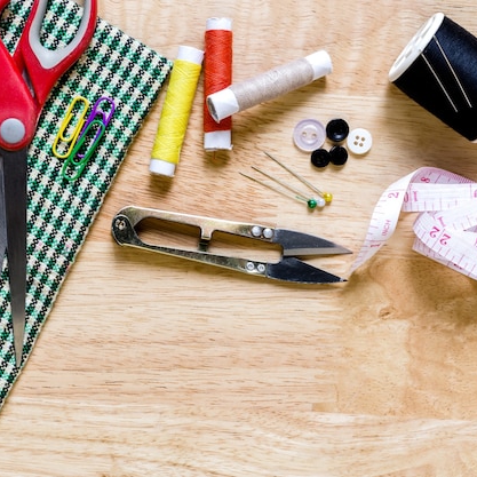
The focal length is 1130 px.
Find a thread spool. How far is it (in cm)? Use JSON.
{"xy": [217, 80], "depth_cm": 50.1}
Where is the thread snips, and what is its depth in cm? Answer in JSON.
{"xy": [237, 229], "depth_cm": 51.1}
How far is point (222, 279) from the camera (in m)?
0.52
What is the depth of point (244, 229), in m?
0.51
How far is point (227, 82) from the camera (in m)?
0.50
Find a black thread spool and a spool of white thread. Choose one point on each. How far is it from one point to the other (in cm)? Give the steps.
Black thread spool: at (458, 78), depth ≈ 49.0 cm
Spool of white thread: at (269, 85), depth ≈ 50.1 cm
Gap across the image ≈ 8.1 cm
Depth gap = 50.1 - 49.0 = 1.1 cm
Total distance = √(gap across the image² + depth gap²) = √(8.1² + 1.1²) = 8.2 cm
